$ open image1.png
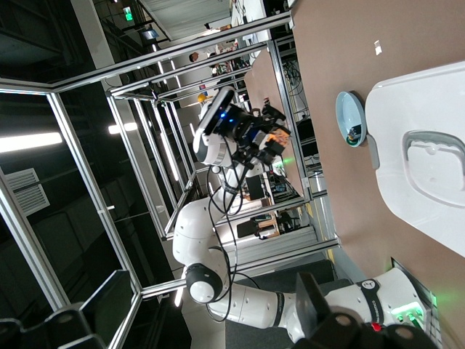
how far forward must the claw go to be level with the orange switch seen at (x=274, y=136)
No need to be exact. 0.42 m
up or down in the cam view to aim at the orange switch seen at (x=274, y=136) up
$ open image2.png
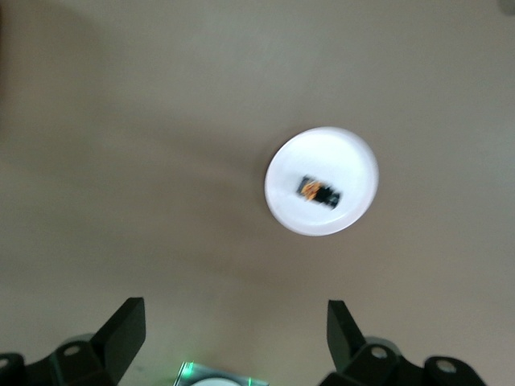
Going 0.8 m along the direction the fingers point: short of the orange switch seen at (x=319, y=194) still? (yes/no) no
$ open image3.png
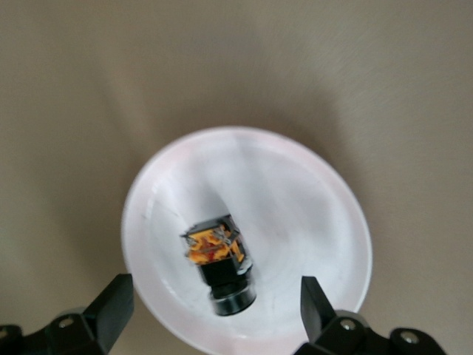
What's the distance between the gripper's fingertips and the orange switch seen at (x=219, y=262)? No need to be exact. 0.03 m
